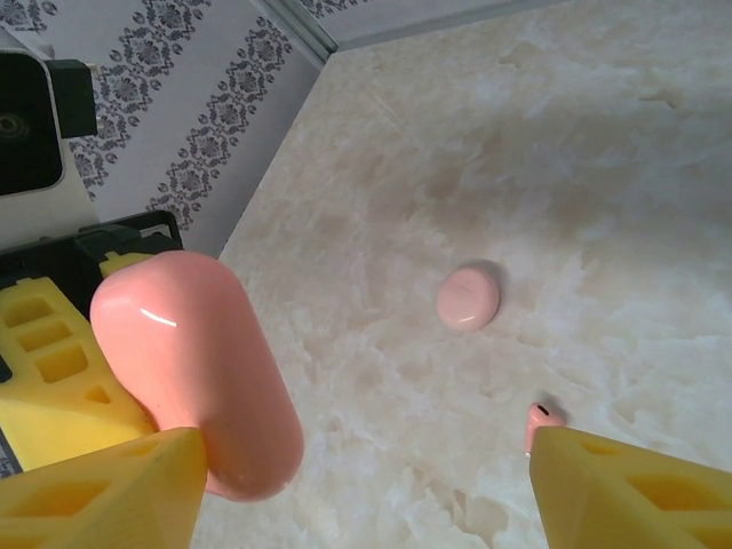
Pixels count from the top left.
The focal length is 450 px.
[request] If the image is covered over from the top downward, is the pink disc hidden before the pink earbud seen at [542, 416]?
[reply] Yes.
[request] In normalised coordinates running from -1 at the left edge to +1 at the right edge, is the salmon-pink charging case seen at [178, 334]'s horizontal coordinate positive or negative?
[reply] Negative.
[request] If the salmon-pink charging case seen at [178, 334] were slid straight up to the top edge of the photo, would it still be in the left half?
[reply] Yes.
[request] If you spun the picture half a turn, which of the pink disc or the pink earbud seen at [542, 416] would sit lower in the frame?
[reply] The pink disc.
